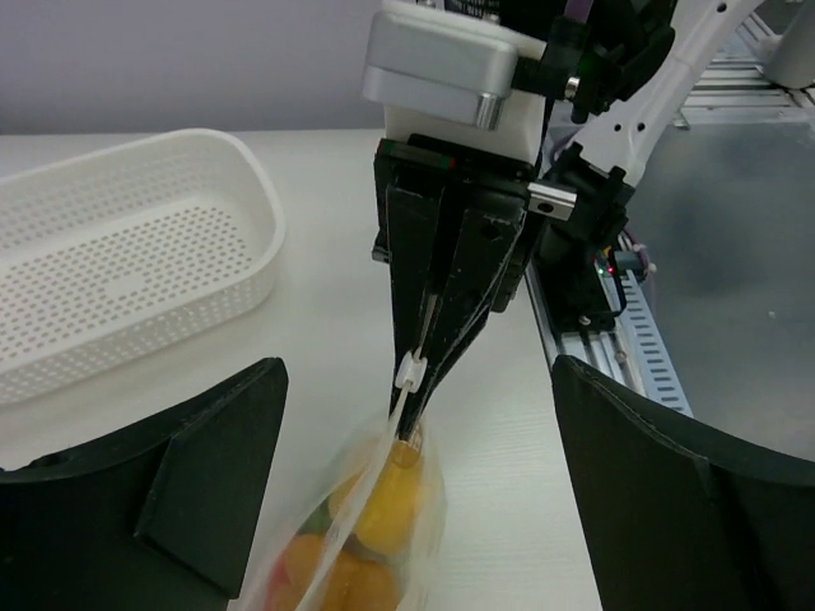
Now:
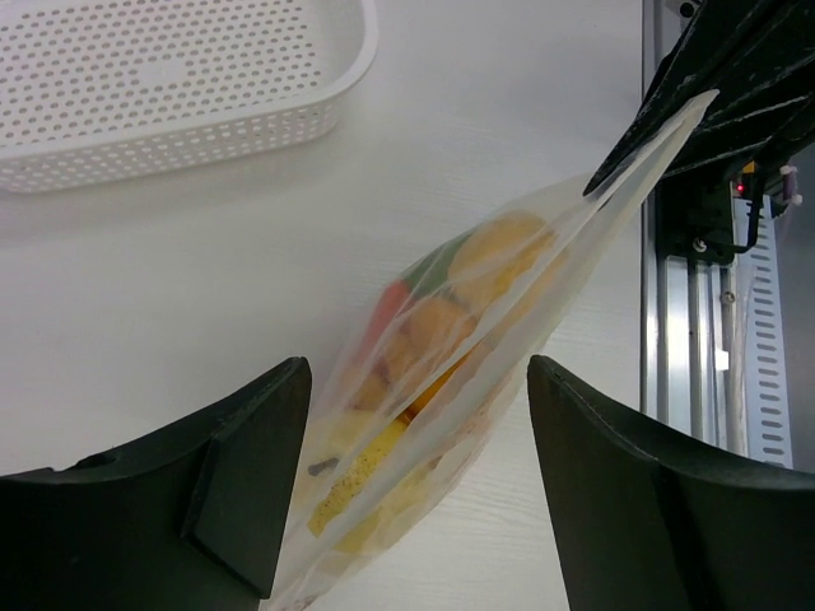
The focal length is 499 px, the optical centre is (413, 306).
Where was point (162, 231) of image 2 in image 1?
[133, 409]
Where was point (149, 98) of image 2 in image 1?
[115, 306]
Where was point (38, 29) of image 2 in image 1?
[24, 275]
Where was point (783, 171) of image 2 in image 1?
[634, 249]
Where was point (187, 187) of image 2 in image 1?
[152, 369]
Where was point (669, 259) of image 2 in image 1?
[563, 336]
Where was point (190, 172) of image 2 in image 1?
[153, 356]
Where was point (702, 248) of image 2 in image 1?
[587, 322]
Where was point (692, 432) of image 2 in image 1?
hidden
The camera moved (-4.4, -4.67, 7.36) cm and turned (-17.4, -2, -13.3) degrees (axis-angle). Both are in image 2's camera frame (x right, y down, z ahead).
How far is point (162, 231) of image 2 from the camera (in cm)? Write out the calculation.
In image 1: (133, 409)
Lens distortion: small
Without the rotation = (133, 409) rotated by (17.4, 2, 13.3) degrees = (156, 193)
Parallax in y = 193 − 231 = -38 px
Pixels from centre = 193 − 306 = -113 px
Depth = (focal length × move down − pixels from centre × move ahead) ÷ parallax = (499 × (-4.67) − (-113) × 7.36) ÷ (-38) = (-2330.33 − (-831.68)) ÷ (-38) = -1498.65 ÷ (-38) = 39.4 cm
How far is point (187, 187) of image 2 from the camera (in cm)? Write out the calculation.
In image 1: (152, 369)
Lens distortion: small
Without the rotation = (152, 369) rotated by (17.4, 2, 13.3) degrees = (177, 157)
Parallax in y = 157 − 187 = -30 px
Pixels from centre = 157 − 306 = -149 px
Depth = (focal length × move down − pixels from centre × move ahead) ÷ parallax = (499 × (-4.67) − (-149) × 7.36) ÷ (-30) = (-2330.33 − (-1096.64)) ÷ (-30) = -1233.69 ÷ (-30) = 41.1 cm
